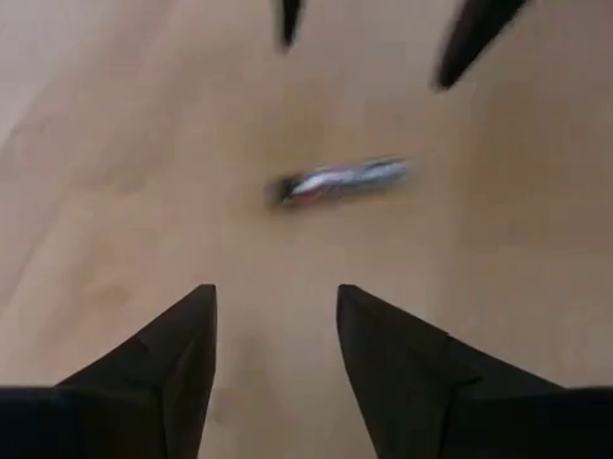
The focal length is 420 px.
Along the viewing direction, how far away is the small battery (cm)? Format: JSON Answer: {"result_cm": 14.4}
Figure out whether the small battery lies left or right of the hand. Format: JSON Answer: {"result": "right"}
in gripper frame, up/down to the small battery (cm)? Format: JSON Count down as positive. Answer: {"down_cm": -2.2}
